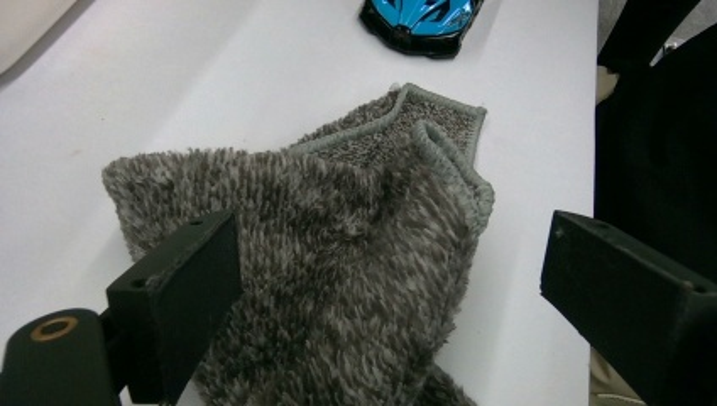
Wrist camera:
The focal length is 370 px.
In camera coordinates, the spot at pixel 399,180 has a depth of 13.6 cm.
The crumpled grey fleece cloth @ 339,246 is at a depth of 13.7 cm.
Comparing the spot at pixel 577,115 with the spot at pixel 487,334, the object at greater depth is the spot at pixel 577,115.
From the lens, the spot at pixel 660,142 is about 27.6 cm away.
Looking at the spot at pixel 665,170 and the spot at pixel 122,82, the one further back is the spot at pixel 665,170.
